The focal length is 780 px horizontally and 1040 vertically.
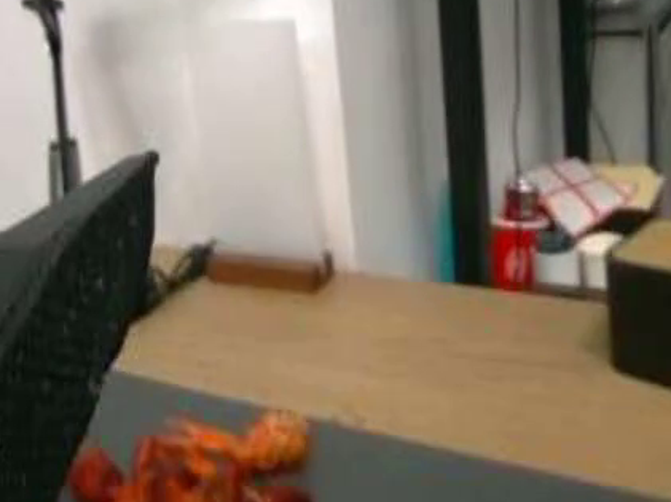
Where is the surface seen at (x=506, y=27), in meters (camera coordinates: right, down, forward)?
(0.273, -0.265, 1.198)

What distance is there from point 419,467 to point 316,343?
0.210 meters

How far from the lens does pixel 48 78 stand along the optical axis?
42.61 inches

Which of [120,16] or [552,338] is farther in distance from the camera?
[120,16]

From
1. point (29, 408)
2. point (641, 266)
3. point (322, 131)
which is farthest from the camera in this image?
point (322, 131)

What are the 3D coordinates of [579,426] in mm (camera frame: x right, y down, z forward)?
(191, 103, 602)

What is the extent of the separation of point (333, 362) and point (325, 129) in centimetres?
23.1

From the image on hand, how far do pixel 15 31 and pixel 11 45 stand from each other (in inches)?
0.73

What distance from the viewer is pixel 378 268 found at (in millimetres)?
961

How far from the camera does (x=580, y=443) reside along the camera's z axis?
0.583 m

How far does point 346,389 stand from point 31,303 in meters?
0.620

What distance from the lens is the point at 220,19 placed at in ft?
2.981

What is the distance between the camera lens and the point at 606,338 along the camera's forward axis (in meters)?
0.706

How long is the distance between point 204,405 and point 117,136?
0.447 metres

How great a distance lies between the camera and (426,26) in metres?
1.013

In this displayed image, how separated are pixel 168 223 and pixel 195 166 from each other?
8.3 cm

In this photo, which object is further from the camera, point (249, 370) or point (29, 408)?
point (249, 370)

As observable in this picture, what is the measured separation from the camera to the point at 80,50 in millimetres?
1043

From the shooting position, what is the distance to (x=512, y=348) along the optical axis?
715mm

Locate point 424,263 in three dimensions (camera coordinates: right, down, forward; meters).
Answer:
(0.123, 0.013, 1.055)

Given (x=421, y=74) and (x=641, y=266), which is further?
(x=421, y=74)

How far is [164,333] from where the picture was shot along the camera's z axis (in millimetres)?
840

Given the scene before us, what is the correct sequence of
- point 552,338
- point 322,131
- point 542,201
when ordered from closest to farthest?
point 552,338, point 322,131, point 542,201
